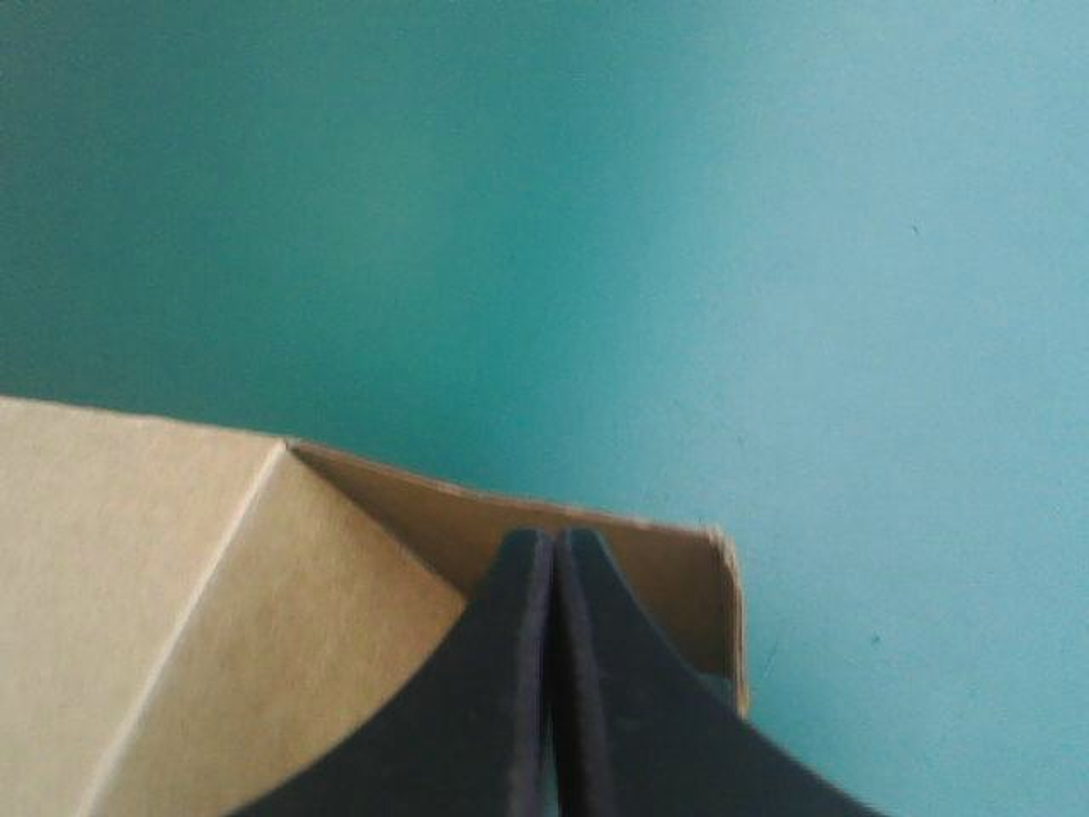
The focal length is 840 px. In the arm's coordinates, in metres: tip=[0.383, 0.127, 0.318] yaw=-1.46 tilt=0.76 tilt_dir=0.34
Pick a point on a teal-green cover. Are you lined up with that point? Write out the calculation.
Teal-green cover: pixel (681, 205)
Spot straight below the gripper: (667, 663)
Error right in the picture ≈ 0.016 m
Error up in the picture ≈ 0.206 m
Picture right, in the arm's axes = (cos(yaw), sin(yaw)) = (cos(-1.46), sin(-1.46)) = (0.111, -0.994)
Picture up, in the arm's axes = (-sin(yaw), cos(yaw)) = (0.994, 0.111)
Move = error right · picture right + error up · picture up = 0.016 · (0.111, -0.994) + 0.206 · (0.994, 0.111) = (0.207, 0.007) m
Goal = tip + move = (0.383, 0.127) + (0.207, 0.007) = (0.590, 0.134) m
Length of the move = √(0.207² + 0.007²) = 0.207 m
Lined up (within 0.02 m)? 0.207 ≥ 0.02, so no
